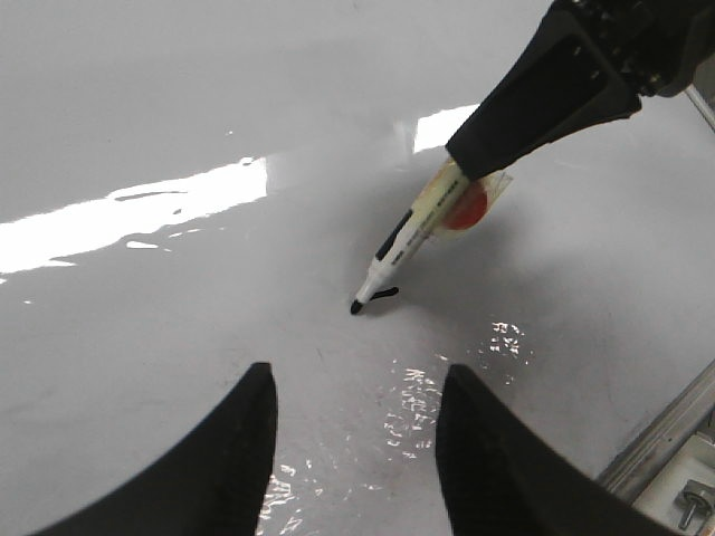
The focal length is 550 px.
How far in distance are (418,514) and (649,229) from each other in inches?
11.78

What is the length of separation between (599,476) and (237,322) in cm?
20.8

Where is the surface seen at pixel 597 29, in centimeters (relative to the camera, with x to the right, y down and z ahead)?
(8.3, -7.5, 19.3)

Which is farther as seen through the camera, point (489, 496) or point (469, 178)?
point (469, 178)

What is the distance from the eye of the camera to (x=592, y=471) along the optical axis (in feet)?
0.95

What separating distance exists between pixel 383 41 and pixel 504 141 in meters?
0.18

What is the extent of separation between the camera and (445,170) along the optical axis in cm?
24.3

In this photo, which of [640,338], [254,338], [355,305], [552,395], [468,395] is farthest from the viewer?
[640,338]

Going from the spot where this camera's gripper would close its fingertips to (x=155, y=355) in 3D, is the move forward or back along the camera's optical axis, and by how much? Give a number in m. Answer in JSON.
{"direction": "forward", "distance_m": 0.094}

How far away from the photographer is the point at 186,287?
0.23m

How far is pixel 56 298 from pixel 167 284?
0.04 meters

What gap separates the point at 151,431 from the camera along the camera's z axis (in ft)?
0.65

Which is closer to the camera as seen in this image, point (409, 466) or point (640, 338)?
point (409, 466)

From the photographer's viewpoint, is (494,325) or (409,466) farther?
(494,325)

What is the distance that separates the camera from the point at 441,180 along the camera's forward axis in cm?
24.2

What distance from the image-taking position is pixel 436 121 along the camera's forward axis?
1.187 ft

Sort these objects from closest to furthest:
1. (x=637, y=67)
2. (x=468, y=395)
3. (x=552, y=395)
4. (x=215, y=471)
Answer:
1. (x=215, y=471)
2. (x=468, y=395)
3. (x=637, y=67)
4. (x=552, y=395)

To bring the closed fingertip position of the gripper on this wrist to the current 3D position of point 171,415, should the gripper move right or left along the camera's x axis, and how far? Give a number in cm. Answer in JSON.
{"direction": "left", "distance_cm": 6.8}

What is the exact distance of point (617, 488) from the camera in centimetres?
29.1

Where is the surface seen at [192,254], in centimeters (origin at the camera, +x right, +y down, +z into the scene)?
(-7.0, 0.4, 23.4)

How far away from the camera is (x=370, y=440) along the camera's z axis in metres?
0.24

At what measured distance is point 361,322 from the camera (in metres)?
0.26

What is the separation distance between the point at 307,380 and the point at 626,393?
208 mm

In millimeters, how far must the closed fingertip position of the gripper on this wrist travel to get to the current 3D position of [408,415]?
146

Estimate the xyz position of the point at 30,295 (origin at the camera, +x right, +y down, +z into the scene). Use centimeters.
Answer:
(-11.7, 1.8, 20.0)

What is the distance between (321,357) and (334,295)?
0.03 metres

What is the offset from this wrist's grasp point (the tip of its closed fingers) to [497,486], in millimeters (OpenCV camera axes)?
(20, 0, -39)
